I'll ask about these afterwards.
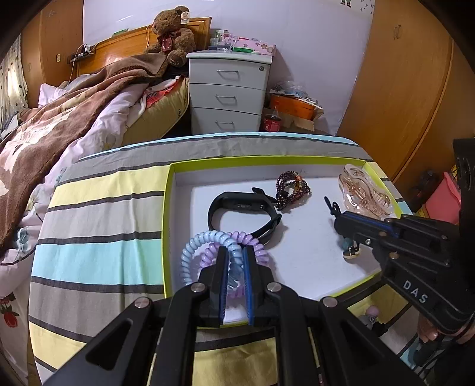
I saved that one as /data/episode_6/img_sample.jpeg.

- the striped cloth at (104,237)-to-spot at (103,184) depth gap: 4.3 centimetres
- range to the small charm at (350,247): 15.0 centimetres
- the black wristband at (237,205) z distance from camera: 17.4 centimetres
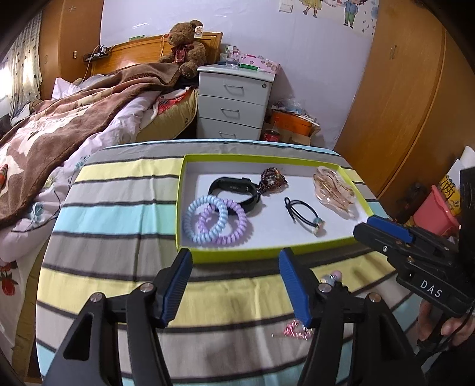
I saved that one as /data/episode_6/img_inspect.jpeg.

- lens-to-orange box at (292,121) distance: 106.6 centimetres
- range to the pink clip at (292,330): 14.0 centimetres
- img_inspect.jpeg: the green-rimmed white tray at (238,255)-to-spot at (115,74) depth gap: 58.1 centimetres
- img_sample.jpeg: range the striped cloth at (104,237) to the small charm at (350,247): 24.6 centimetres
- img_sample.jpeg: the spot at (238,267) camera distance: 11.6 centimetres
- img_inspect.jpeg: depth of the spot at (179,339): 12.2 centimetres
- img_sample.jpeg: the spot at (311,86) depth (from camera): 100.1 centimetres
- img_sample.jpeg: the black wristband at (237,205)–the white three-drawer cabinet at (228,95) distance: 80.7 centimetres
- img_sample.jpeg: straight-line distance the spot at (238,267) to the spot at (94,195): 19.4 centimetres
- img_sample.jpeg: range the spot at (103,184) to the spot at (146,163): 6.6 centimetres
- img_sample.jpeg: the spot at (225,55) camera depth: 61.9 centimetres
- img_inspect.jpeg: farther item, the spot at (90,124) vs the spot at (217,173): the spot at (90,124)
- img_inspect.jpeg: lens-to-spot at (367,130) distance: 76.6 centimetres
